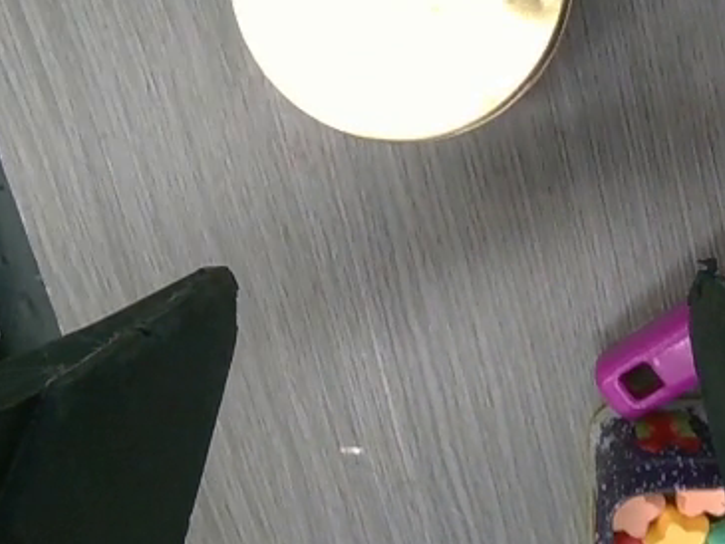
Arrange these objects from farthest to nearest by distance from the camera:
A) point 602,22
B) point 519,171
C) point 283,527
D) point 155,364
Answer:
point 283,527, point 519,171, point 602,22, point 155,364

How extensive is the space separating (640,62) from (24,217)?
22.2 centimetres

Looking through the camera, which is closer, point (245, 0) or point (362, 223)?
point (245, 0)

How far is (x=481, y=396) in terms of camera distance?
28.1cm

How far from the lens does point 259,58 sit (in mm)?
191

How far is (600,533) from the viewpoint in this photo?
233 mm

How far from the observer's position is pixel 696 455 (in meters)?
0.23

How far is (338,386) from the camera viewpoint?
11.49 inches

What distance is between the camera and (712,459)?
0.23m

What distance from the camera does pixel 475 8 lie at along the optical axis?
0.575 feet

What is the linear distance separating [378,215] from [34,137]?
12.4cm

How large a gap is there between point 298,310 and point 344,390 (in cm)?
3.4

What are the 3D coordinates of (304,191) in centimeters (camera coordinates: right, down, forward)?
(-1.9, -2.8, 27.2)

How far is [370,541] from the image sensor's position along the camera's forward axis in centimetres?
30.9

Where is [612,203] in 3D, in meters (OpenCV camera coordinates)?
(0.083, -0.023, 0.251)

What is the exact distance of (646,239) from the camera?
25.2 centimetres

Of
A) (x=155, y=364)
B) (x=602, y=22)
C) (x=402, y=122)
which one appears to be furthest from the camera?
(x=602, y=22)

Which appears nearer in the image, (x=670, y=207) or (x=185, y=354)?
(x=185, y=354)

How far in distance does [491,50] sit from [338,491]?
18.9 cm

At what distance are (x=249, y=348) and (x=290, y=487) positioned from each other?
0.06 meters

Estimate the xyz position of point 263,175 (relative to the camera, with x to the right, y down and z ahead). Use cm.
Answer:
(-3.3, -3.4, 27.3)

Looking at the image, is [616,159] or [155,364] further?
[616,159]

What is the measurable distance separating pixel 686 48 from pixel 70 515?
0.21 metres
